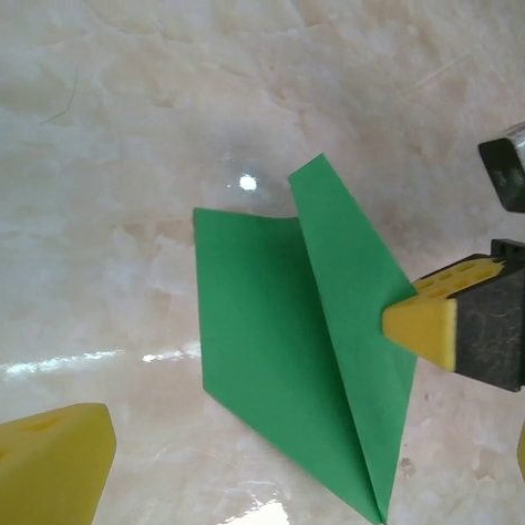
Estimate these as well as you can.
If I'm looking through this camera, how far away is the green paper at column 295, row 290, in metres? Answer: 0.279 metres.
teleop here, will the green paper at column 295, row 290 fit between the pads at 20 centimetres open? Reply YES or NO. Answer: YES
